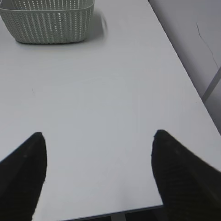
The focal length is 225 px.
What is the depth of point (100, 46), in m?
0.509
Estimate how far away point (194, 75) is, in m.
0.470
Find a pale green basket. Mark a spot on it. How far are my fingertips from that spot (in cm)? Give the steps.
Where the fingertips would meet: pixel (100, 149), depth ~ 12.1 cm
Pale green basket: pixel (47, 20), depth ~ 45.2 cm
Ahead = object depth - fingertip depth = 45.2 - 12.1 = 33.1 cm
Right of the fingertips ~ -10.9 cm
Down from the fingertips ~ -18.7 cm
Straight-line distance = sqrt(ahead**2 + right**2 + down**2) = sqrt(33.1**2 + (-10.9)**2 + (-18.7)**2) = 39.5 cm
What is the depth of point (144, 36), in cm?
53.7
